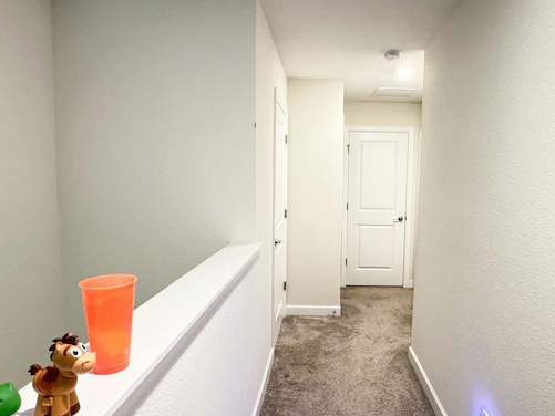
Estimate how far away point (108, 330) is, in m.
0.70
